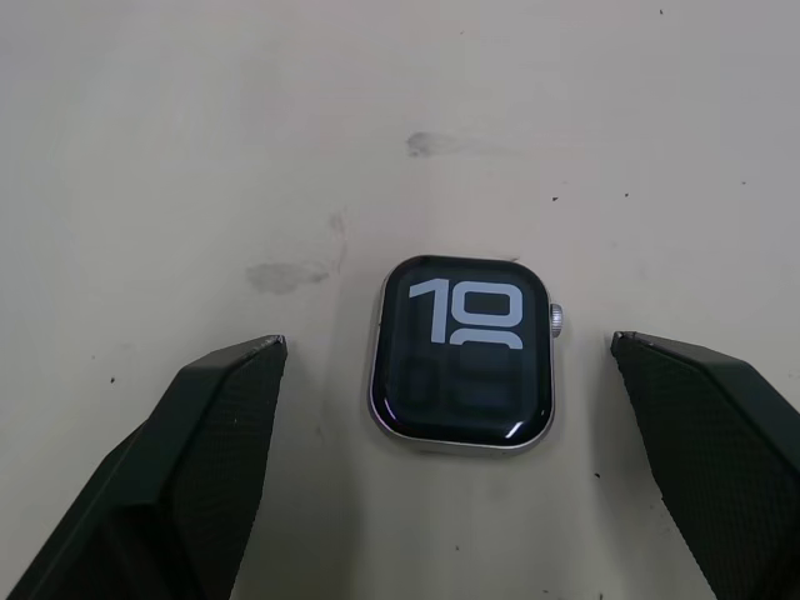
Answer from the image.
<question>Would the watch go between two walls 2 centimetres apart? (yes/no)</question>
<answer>no</answer>
